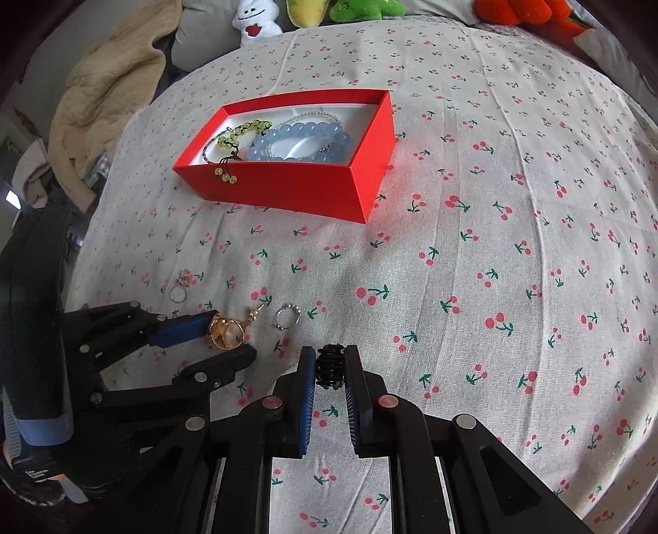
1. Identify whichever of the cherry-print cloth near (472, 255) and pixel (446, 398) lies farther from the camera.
the cherry-print cloth near (472, 255)
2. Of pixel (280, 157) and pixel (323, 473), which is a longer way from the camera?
pixel (280, 157)
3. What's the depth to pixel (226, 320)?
16.8 cm
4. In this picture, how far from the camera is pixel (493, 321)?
12.5 cm
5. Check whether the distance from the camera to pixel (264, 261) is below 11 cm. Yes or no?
no
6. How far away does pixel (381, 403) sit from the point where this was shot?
7.3 cm
